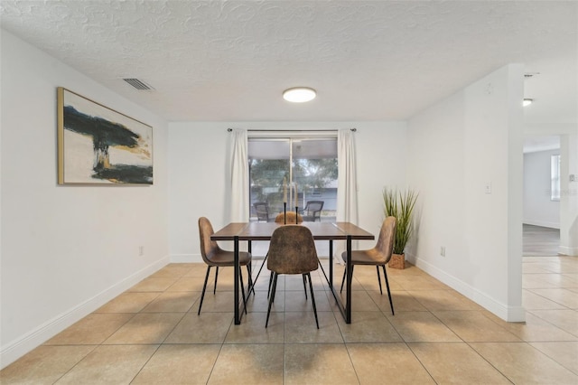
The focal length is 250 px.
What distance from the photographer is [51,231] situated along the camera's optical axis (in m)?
2.09

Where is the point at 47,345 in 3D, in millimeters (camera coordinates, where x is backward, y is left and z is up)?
(-1954, 1887, -1195)

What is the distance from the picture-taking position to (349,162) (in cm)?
420

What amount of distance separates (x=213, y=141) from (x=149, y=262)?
2098mm

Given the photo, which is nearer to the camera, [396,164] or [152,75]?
[152,75]

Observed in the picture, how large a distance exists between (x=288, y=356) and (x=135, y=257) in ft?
8.15

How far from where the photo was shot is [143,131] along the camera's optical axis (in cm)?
340

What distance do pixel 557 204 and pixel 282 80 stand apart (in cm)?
924

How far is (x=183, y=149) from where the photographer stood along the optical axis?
165 inches

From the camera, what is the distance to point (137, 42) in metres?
1.91

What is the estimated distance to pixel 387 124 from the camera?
427cm

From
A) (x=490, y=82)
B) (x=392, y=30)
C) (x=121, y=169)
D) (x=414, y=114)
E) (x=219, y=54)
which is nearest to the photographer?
(x=392, y=30)

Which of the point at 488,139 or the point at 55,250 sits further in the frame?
the point at 488,139

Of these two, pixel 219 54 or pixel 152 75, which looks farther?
pixel 152 75

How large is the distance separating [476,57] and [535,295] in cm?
268

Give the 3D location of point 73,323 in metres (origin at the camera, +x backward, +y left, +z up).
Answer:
(-2.26, 1.95, -1.19)

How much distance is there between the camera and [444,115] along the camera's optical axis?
3207mm

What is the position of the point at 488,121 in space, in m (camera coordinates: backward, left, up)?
(-2.51, -1.99, 0.71)

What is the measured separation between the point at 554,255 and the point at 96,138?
717cm

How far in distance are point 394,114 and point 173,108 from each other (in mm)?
3247

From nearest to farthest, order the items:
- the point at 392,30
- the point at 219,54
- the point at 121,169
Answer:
the point at 392,30
the point at 219,54
the point at 121,169

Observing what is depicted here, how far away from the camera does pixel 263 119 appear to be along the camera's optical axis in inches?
161

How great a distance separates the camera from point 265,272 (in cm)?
375
